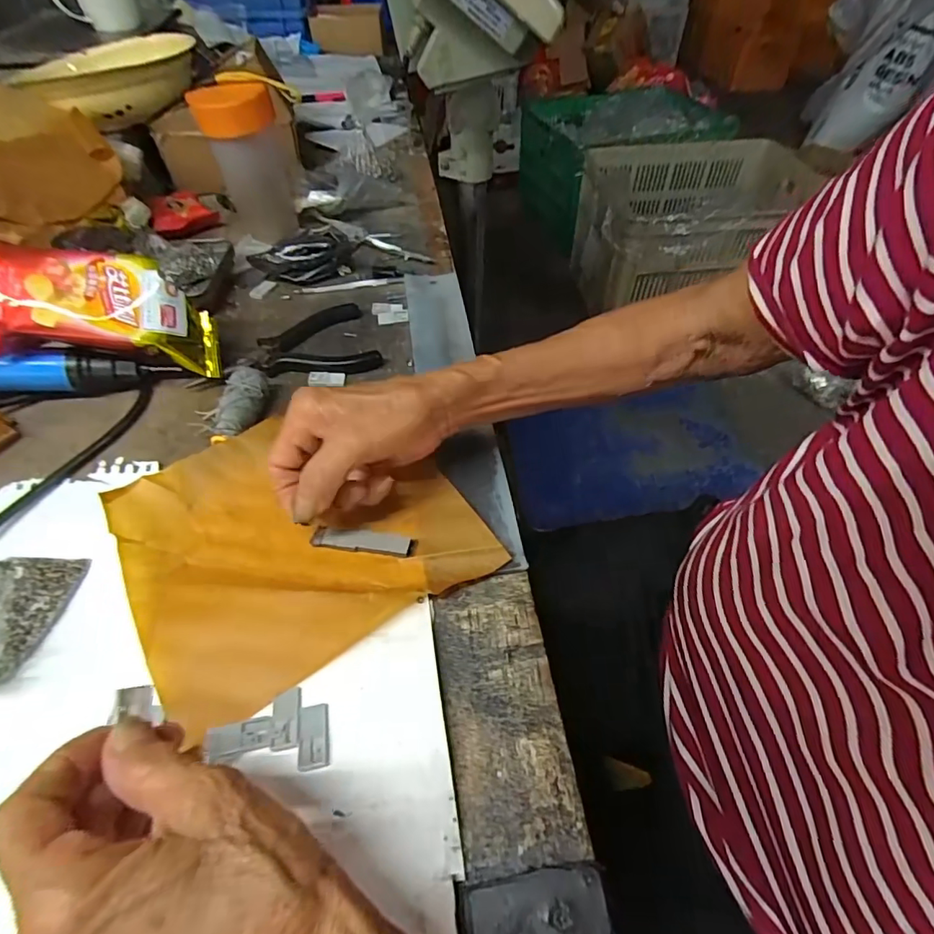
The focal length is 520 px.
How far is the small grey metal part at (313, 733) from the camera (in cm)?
24.7
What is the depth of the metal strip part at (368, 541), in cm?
32.0
